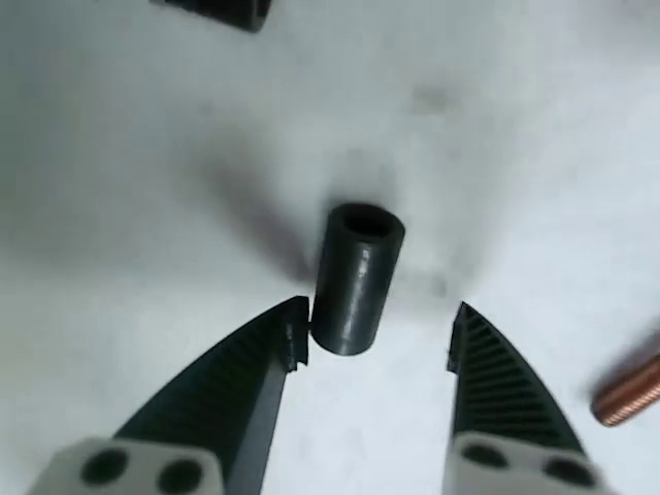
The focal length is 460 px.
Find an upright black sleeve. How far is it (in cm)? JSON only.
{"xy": [356, 278], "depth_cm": 13.0}
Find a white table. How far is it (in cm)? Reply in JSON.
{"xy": [123, 156], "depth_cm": 12.9}
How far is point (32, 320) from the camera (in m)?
0.170
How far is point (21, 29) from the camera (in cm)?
11.2
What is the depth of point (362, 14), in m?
0.105
